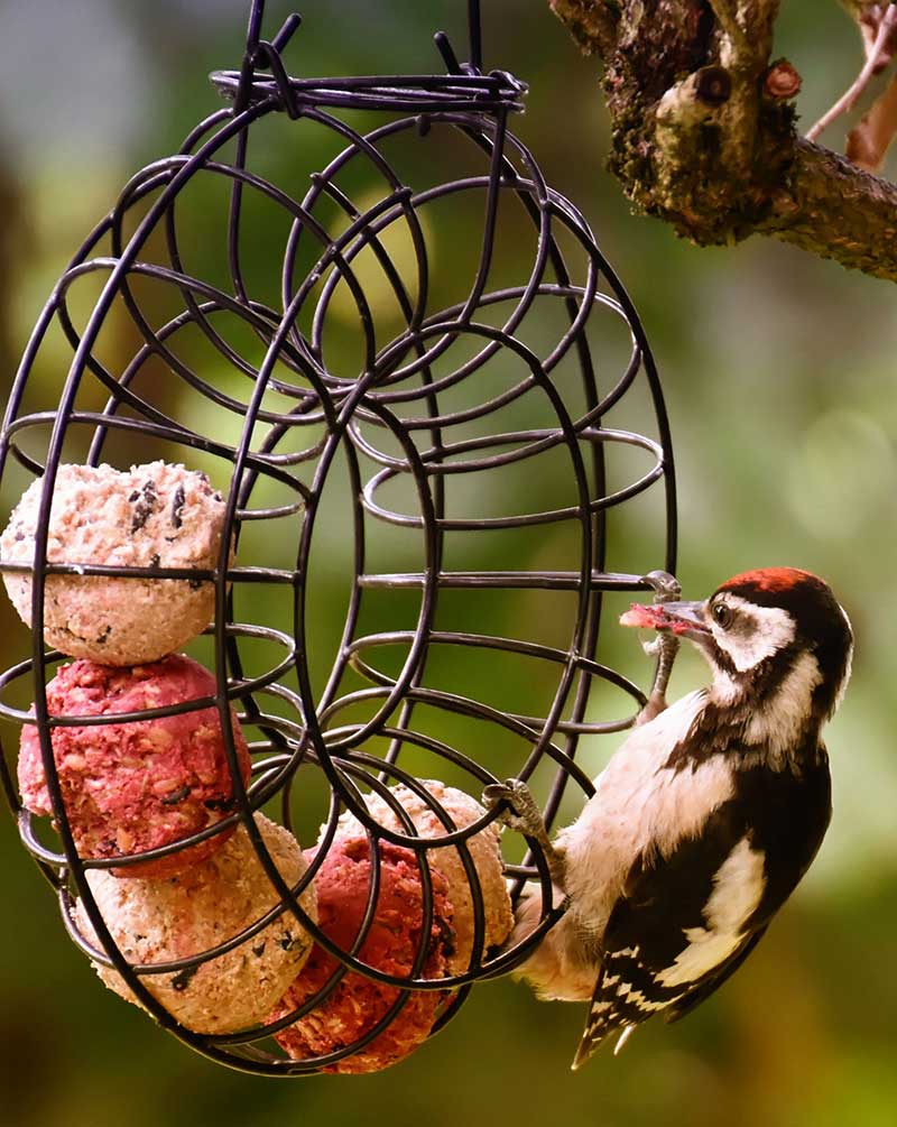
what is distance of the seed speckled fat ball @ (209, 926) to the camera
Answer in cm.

Depth: 52 cm.

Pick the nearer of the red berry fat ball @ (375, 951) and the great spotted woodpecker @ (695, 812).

Looks like the red berry fat ball.

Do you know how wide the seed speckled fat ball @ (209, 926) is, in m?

About 0.06 m.

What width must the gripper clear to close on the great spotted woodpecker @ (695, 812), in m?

I'd estimate 0.10 m.

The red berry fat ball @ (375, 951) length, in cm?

Roughly 6 cm at its longest.

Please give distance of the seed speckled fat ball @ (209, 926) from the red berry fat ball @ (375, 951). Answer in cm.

Roughly 5 cm.

